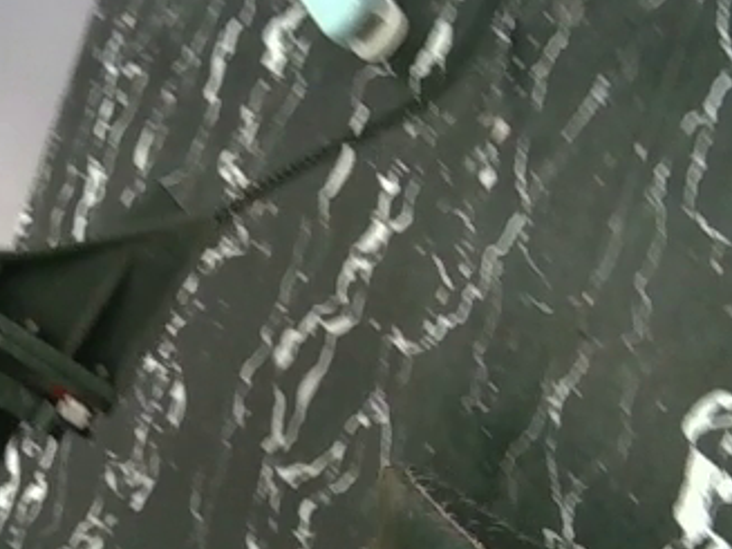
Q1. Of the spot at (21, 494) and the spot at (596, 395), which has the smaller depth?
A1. spot at (596, 395)

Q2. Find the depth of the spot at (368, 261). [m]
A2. 0.476

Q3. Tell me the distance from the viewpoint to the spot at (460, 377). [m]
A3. 0.418

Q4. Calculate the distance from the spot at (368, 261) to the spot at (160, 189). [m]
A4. 0.205

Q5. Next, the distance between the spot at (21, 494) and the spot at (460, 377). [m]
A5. 0.361

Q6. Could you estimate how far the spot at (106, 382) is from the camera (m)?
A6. 0.340

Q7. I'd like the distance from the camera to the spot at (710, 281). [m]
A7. 0.362

